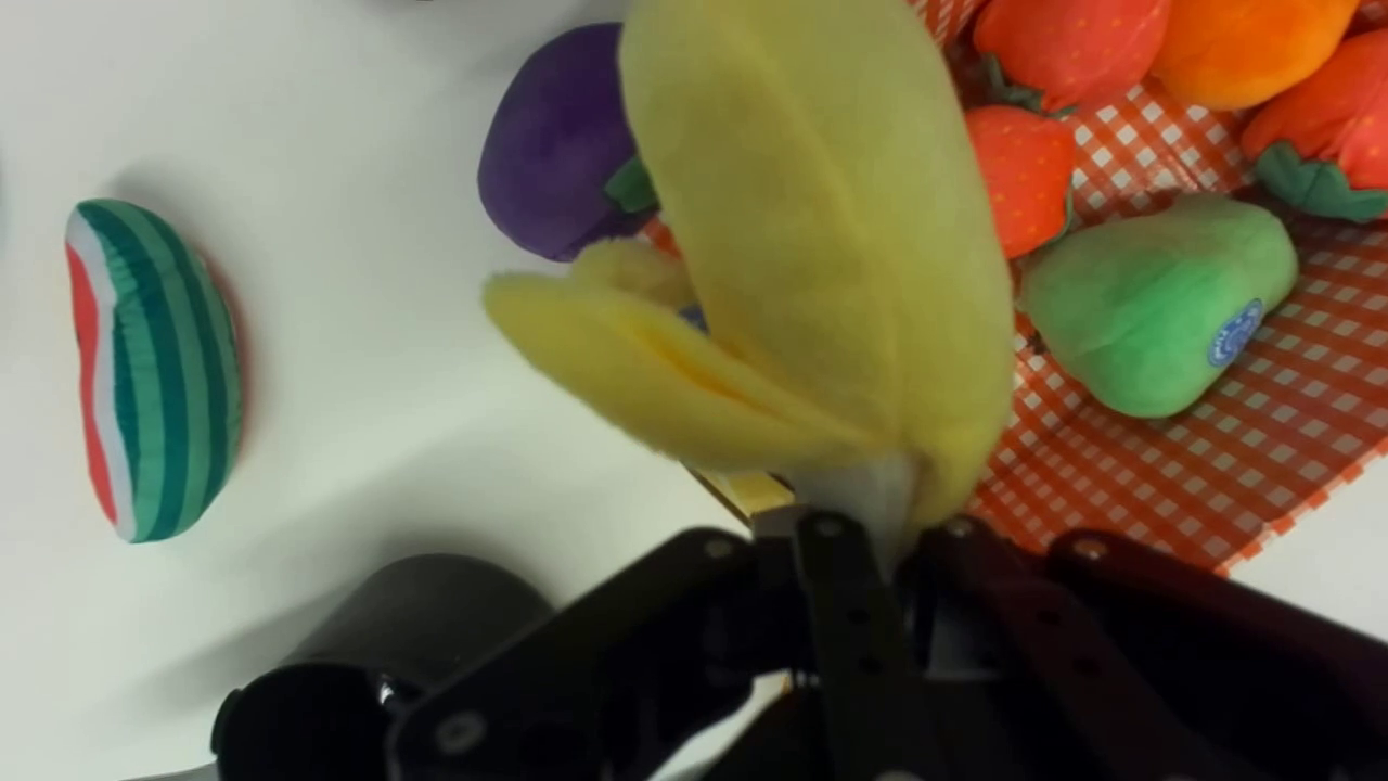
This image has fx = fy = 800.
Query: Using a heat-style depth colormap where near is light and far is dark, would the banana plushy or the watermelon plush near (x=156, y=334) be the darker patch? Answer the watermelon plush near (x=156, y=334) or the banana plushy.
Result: the watermelon plush
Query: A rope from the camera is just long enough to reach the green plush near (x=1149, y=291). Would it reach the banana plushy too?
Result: yes
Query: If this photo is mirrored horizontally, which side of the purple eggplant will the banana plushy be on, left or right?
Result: left
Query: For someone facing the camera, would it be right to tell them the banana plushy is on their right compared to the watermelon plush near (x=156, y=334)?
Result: no
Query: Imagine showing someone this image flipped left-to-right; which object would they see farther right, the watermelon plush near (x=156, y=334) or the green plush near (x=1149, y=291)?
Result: the watermelon plush
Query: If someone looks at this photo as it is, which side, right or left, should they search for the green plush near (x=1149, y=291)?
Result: right
